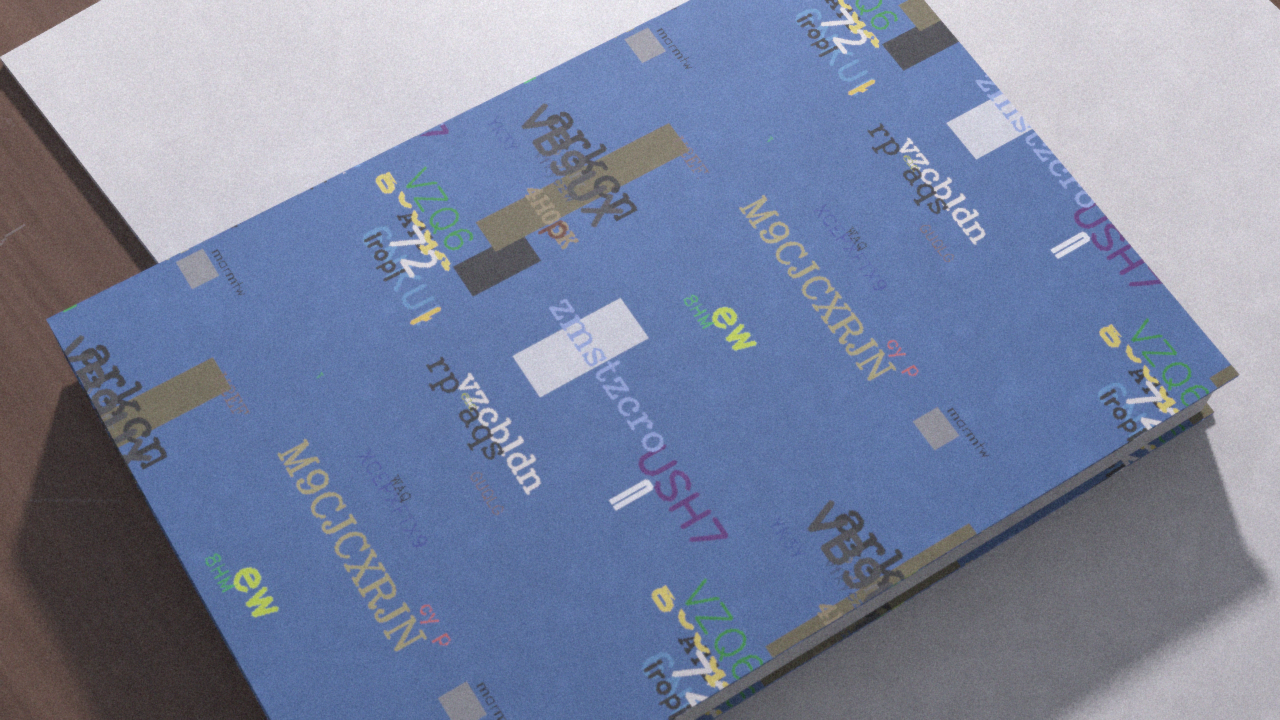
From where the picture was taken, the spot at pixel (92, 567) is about 35.8 cm away.
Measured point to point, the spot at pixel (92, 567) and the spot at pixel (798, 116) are 15.6 cm apart.
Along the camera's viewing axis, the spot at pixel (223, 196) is 39.1 cm out.
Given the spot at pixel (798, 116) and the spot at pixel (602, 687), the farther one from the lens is the spot at pixel (798, 116).
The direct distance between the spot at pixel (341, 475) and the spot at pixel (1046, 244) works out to 13.7 cm.
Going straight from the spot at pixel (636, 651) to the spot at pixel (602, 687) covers 0.8 cm.
